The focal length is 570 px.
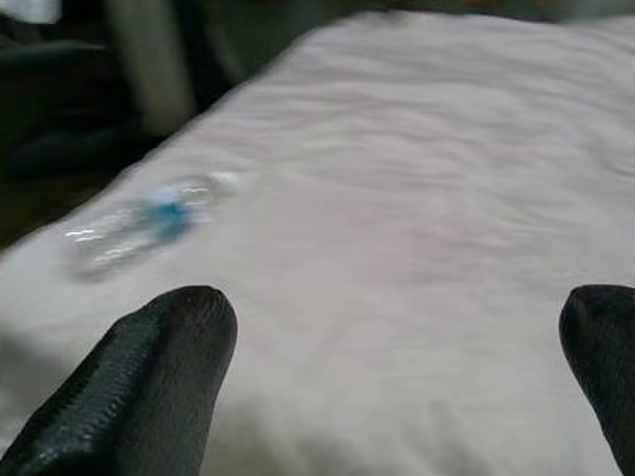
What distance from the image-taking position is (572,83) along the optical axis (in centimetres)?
84.2

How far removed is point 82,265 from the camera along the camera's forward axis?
0.62 m

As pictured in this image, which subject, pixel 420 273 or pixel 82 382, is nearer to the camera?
pixel 82 382

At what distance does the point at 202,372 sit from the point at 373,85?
0.90 metres

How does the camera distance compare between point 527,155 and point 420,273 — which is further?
point 527,155

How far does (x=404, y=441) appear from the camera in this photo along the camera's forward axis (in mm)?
408

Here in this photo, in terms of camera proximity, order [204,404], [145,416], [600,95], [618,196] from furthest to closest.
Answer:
[600,95] → [618,196] → [204,404] → [145,416]

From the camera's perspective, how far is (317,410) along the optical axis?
0.43 m

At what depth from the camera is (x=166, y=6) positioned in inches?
35.46

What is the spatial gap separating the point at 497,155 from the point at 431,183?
4.27 inches

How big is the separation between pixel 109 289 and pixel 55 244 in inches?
5.24

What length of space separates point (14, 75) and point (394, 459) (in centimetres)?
87.9

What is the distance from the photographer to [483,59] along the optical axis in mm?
951

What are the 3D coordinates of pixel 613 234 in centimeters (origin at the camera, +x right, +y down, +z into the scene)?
(28.9, -0.4, 53.8)

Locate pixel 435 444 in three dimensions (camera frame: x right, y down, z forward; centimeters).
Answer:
(8.6, 14.9, 40.2)

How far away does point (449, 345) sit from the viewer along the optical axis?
0.45 m

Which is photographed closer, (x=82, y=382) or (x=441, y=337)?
(x=82, y=382)

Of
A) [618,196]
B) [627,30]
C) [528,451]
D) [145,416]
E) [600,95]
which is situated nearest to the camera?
[145,416]

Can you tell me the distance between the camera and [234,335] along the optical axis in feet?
0.37

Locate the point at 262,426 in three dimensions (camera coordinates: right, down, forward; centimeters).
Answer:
(-4.2, 14.6, 44.1)

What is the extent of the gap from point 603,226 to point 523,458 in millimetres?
277

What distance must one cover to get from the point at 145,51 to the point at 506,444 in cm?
78.5

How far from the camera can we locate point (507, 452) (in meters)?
0.39
